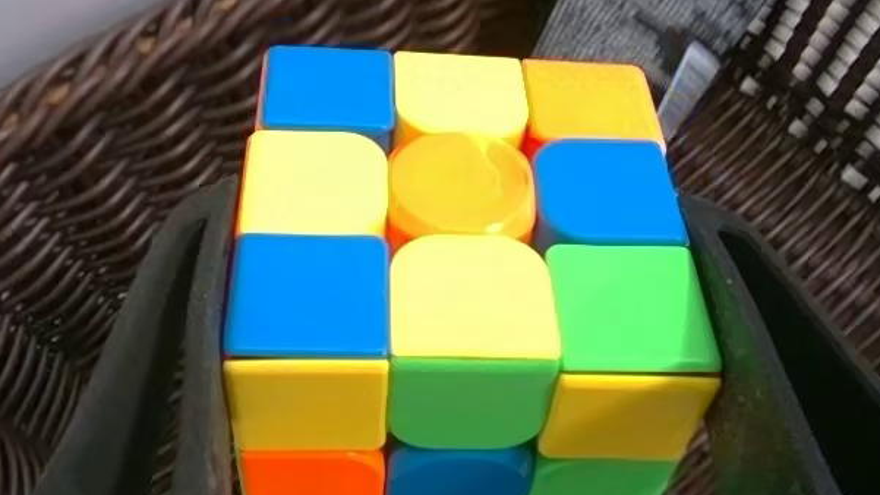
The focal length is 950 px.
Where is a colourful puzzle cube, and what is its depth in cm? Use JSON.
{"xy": [475, 350], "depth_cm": 11.1}
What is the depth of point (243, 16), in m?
0.20
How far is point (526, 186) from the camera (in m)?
0.13
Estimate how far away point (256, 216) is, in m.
0.12
